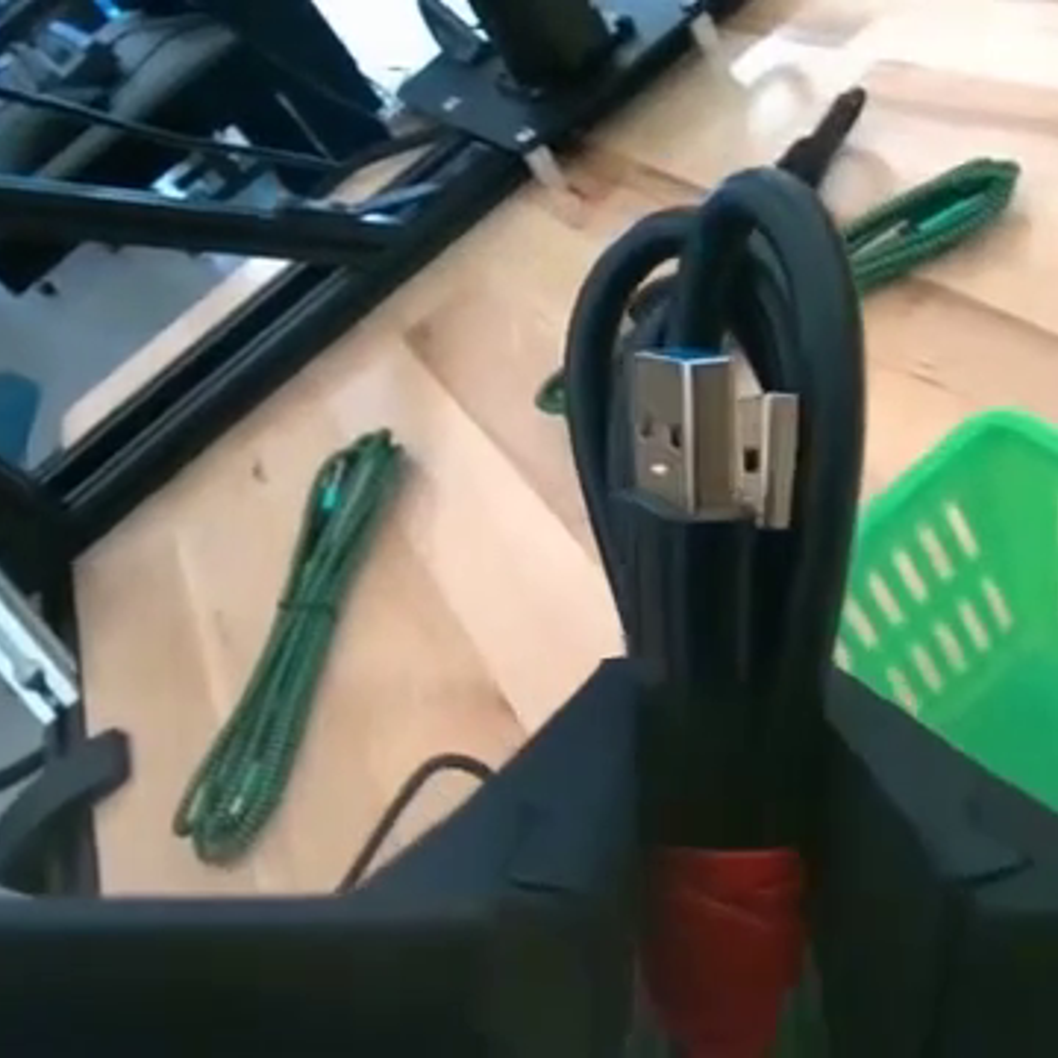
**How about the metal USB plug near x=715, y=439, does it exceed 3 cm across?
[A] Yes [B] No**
[B]

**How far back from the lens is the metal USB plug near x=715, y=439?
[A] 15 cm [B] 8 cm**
[B]

